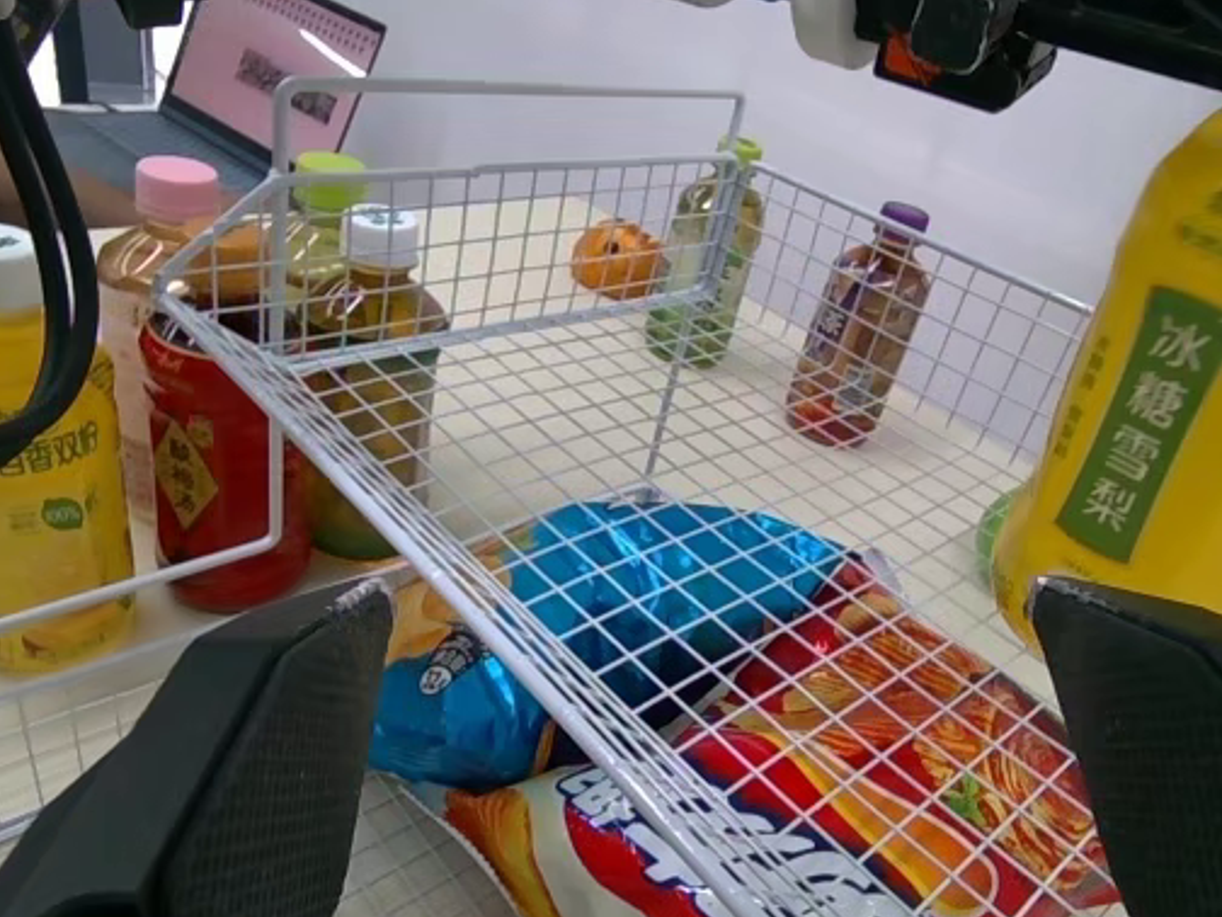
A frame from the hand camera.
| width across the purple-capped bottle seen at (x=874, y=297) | 6 centimetres |
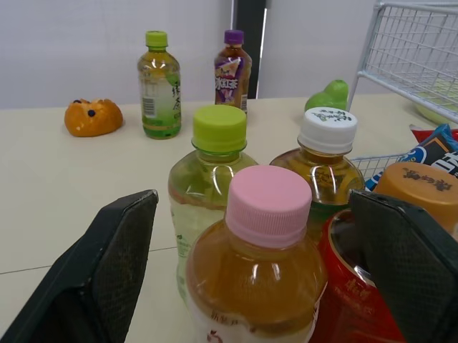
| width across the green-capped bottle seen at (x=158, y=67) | 6 centimetres |
